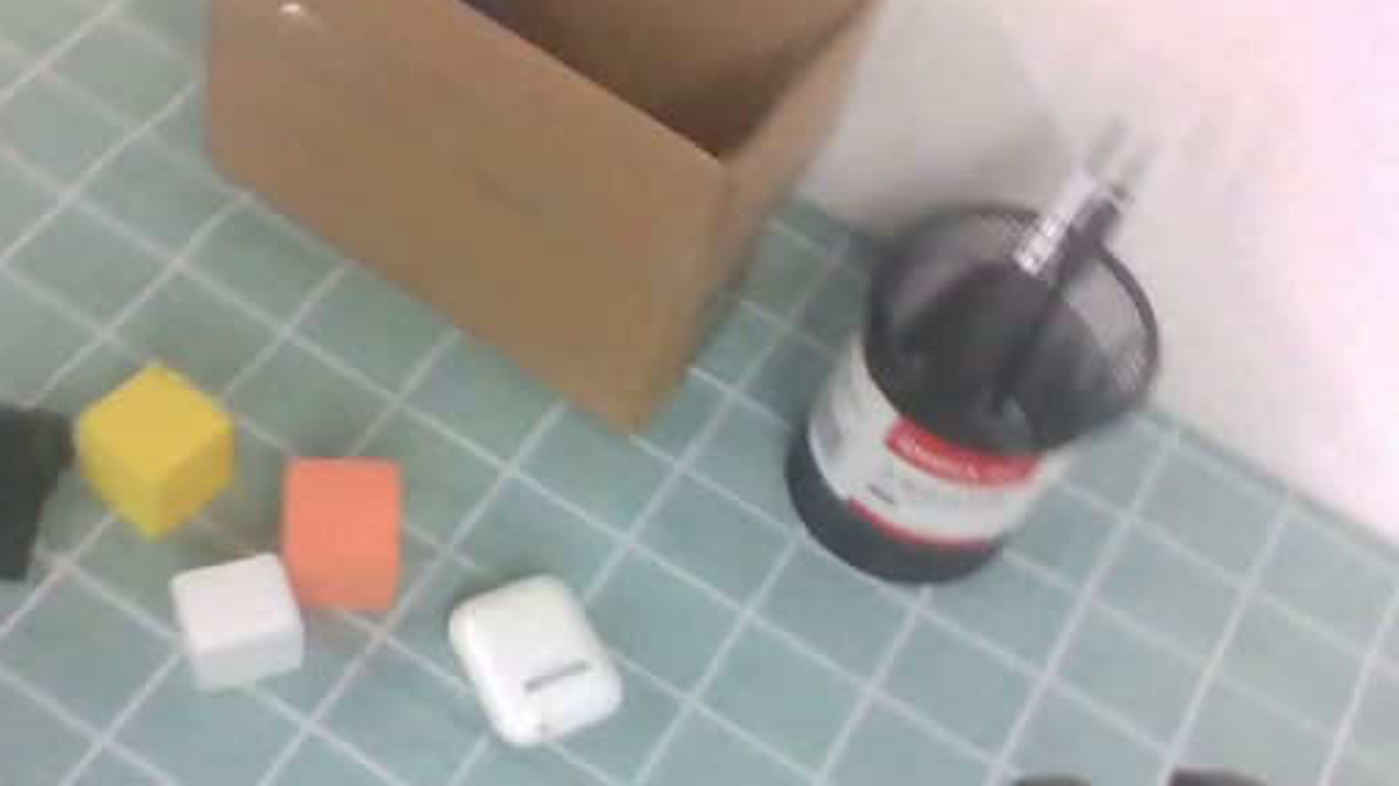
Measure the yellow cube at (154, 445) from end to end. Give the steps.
Real size ≈ 4.7 cm
Edges: (111, 393), (204, 505)
Size in pixels = √((204 - 111)² + (505 - 393)²) = 146 px
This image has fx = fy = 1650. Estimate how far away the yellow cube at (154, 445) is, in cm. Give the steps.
Depth = focal length × real size / size in pixels = 1650 × 4.7 / 146 = 53.1 cm
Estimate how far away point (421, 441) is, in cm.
58.0
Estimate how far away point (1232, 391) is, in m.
0.611
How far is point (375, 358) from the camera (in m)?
0.595
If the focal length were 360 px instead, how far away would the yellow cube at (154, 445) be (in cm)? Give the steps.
Depth = focal length × real size / size in pixels = 360 × 4.7 / 146 = 11.6 cm
